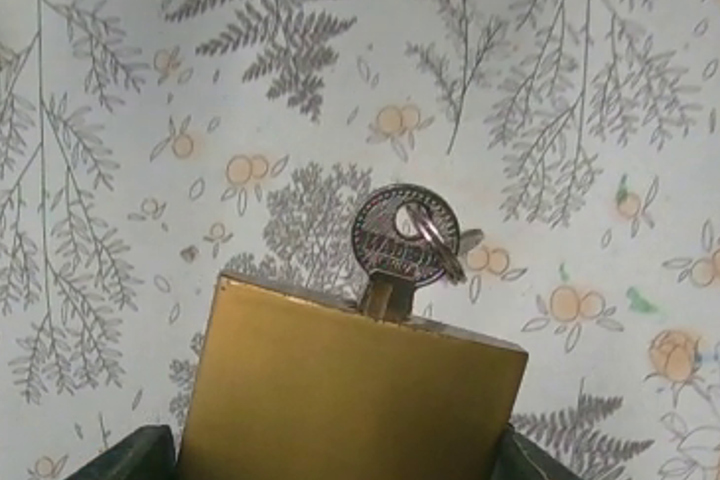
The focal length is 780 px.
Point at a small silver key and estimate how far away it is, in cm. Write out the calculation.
Pixel: (405, 234)
Edge pixels: (403, 184), (410, 312)
Size in the image = √((410 - 403)² + (312 - 184)²) = 128 px
Physical size ≈ 2.3 cm
Depth = focal length × physical size / size in the image = 780 × 2.3 / 128 = 14.0 cm
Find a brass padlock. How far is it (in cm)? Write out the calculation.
Pixel: (344, 427)
Edge pixels: (206, 333), (511, 405)
Size in the image = √((511 - 206)² + (405 - 333)²) = 313 px
Physical size ≈ 5.5 cm
Depth = focal length × physical size / size in the image = 780 × 5.5 / 313 = 13.7 cm
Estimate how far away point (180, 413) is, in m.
0.299
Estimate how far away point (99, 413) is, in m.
0.302
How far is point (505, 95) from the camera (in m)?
0.286
